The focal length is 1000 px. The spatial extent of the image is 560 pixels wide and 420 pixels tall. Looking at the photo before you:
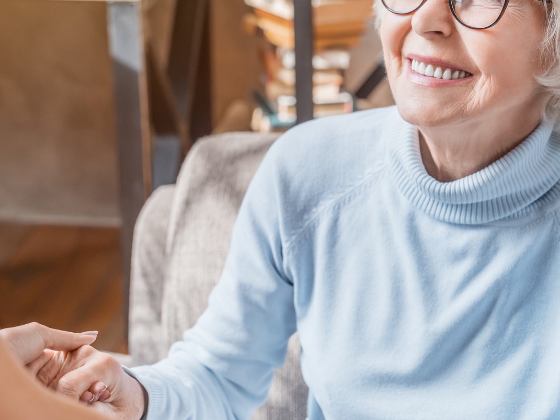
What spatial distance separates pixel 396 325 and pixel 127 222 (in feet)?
4.24

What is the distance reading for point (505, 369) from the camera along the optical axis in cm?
102

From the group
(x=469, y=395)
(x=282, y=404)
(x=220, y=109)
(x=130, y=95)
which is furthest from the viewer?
(x=220, y=109)

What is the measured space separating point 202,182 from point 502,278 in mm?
494

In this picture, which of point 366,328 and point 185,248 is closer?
point 366,328

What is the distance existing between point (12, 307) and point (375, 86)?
43.9 inches

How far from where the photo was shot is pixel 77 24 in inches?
112

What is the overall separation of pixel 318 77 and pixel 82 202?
1.00 metres

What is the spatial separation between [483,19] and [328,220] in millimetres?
281

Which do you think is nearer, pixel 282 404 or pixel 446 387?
pixel 446 387

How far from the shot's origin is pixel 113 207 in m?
3.04

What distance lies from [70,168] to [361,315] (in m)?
2.08

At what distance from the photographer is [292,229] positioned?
1.11 meters

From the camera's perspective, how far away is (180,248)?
1.35 m

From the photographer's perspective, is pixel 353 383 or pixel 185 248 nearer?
pixel 353 383

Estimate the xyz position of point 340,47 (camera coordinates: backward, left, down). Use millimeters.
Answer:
(-2360, -142, -383)

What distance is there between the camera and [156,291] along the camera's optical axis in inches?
55.8

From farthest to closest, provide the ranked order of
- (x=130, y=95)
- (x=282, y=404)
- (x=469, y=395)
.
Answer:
1. (x=130, y=95)
2. (x=282, y=404)
3. (x=469, y=395)

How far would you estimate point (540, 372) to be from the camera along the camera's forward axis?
1001 millimetres

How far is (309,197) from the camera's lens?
1.11 metres

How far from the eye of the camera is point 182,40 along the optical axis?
2.56 m

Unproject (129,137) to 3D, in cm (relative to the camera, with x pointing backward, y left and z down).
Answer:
(-215, 32, -15)

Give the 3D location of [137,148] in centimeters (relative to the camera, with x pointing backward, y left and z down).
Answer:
(-215, 30, -13)
